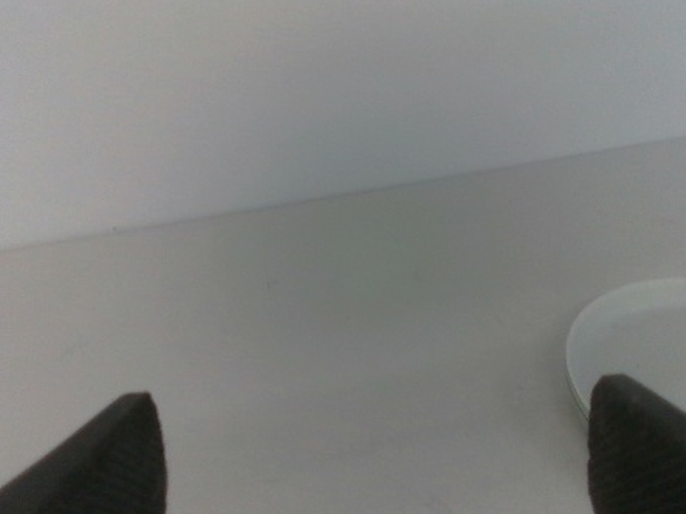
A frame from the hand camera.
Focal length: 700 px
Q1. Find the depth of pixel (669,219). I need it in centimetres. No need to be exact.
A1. 61 centimetres

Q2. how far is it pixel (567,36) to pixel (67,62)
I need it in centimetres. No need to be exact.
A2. 43 centimetres

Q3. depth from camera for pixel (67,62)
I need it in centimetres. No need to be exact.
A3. 54 centimetres

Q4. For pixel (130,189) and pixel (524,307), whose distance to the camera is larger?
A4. pixel (130,189)

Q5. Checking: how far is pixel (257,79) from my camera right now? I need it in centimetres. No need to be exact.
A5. 58 centimetres

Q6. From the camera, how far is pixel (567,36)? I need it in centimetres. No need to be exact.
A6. 63 centimetres

